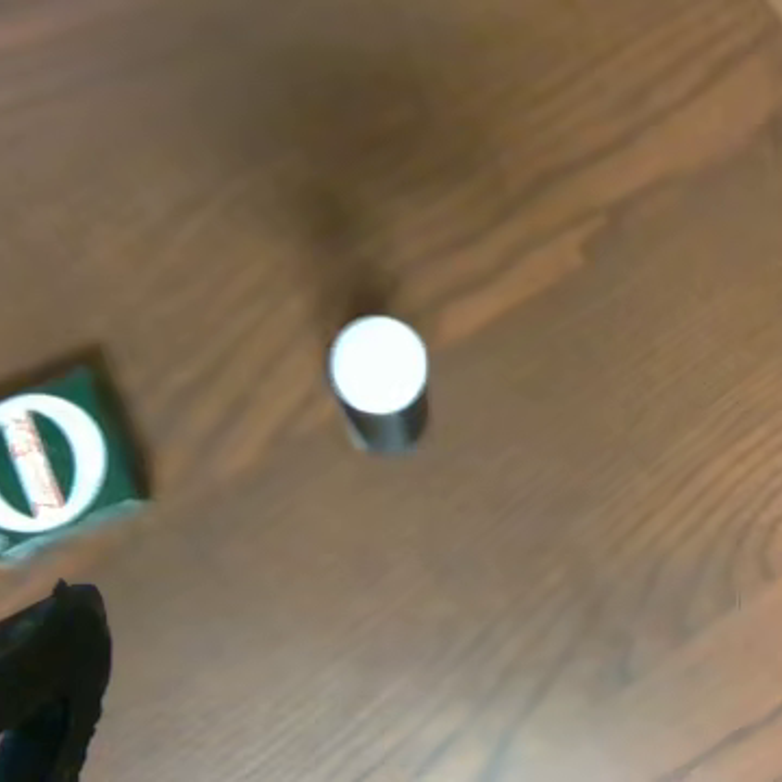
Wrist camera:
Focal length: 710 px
[request] In standard pixel coordinates, does the green pack near (40, 461) have a larger x-coordinate than the small dark bottle near (379, 381)?
[reply] no
[request] Which direction in the camera image, right or left, would you advise sending the gripper so it ends up nearer the green pack near (40, 461)?
[reply] left
